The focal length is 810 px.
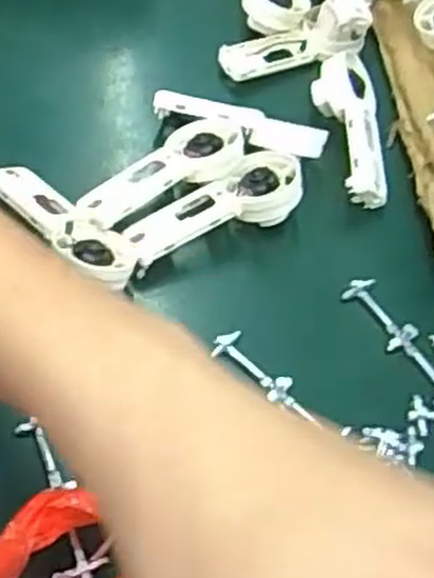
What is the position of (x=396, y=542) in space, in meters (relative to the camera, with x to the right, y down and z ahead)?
(0.037, 0.053, 0.175)

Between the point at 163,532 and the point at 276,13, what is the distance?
0.375 meters

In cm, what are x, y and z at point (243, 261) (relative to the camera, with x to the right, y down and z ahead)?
(1.3, -1.4, 40.4)

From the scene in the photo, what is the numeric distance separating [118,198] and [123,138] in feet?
0.222

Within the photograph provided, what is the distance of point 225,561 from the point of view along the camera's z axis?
0.172 meters

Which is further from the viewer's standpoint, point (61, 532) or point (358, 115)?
point (358, 115)

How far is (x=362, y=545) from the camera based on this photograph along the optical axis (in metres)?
0.174

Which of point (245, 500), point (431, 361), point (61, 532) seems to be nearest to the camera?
point (245, 500)

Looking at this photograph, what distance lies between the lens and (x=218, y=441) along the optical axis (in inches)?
7.50

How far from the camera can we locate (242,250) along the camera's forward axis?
40.8cm

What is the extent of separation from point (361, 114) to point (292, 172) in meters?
0.064

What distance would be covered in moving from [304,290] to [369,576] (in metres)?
0.235

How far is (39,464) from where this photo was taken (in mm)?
337

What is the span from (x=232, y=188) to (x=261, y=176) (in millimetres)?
16

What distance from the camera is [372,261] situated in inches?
16.18

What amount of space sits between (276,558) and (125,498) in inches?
1.46

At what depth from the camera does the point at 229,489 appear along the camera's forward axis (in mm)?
181

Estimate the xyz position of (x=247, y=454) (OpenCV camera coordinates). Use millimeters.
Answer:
(7, 38, 189)

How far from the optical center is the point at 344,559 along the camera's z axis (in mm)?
172

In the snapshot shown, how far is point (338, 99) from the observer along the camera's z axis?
443 millimetres

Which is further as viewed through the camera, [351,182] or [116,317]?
[351,182]

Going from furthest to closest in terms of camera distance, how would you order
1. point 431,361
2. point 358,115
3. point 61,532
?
point 358,115 > point 431,361 > point 61,532

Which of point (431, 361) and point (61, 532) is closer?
point (61, 532)
